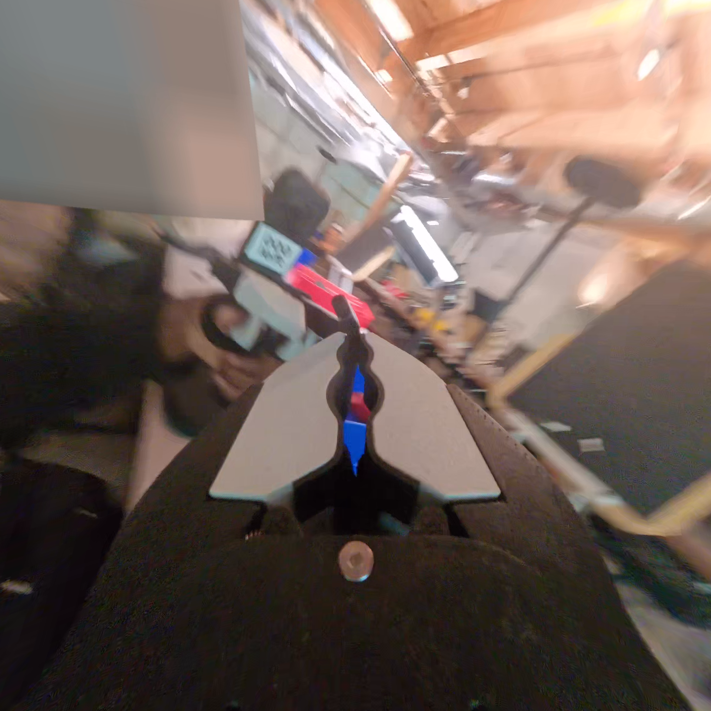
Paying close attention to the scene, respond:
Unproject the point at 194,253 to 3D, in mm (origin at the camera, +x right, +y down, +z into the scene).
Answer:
(-462, -294, 859)

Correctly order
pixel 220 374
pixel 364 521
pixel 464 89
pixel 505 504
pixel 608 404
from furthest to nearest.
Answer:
pixel 464 89 → pixel 608 404 → pixel 364 521 → pixel 220 374 → pixel 505 504

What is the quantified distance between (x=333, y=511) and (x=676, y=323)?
2.235 feet

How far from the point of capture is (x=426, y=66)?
11.496 feet

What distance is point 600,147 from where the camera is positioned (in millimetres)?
2968

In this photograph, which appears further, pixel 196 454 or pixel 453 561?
pixel 196 454

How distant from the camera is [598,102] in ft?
9.92

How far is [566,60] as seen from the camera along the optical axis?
2831mm

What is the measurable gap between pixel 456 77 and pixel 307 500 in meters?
5.55

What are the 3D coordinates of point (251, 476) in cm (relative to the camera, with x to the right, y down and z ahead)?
(-2.3, 2.7, 6.7)

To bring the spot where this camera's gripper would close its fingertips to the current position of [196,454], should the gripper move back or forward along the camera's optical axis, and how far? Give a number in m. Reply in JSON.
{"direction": "back", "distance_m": 0.072}

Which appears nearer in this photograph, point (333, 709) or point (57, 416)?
point (333, 709)

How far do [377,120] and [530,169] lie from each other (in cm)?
226.4

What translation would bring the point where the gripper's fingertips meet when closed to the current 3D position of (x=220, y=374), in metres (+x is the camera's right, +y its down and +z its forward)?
(-0.108, 0.024, 0.095)

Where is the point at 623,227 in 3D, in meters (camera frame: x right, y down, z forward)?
(3.738, -1.782, 4.156)

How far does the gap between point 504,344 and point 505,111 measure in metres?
3.24

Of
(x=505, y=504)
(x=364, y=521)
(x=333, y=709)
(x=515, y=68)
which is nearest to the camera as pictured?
(x=333, y=709)

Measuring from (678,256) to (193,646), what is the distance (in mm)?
5648

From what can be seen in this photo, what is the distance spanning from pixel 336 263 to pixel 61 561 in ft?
4.36

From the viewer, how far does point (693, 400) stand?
47.7cm

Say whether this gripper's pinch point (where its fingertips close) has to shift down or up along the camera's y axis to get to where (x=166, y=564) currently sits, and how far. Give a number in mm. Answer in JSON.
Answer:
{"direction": "down", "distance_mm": 45}

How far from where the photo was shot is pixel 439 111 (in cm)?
455.8

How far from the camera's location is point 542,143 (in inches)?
135.35

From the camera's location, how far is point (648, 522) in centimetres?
44.3

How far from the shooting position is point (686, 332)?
0.53 meters

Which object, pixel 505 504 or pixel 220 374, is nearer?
pixel 505 504

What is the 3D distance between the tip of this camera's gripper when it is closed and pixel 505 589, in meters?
0.11
